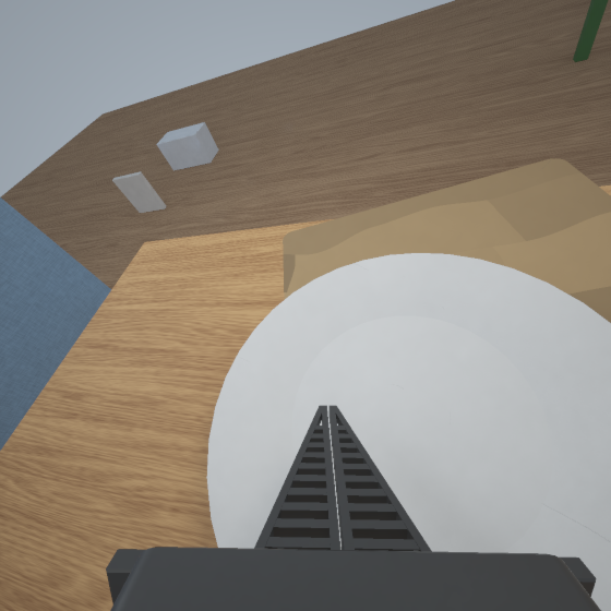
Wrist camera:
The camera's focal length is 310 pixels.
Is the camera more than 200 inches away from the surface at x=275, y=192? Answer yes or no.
No
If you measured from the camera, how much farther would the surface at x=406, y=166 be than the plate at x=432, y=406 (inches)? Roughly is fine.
Roughly 57 inches
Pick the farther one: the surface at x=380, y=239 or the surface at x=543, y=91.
The surface at x=543, y=91
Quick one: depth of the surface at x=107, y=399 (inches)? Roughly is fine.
Roughly 10 inches
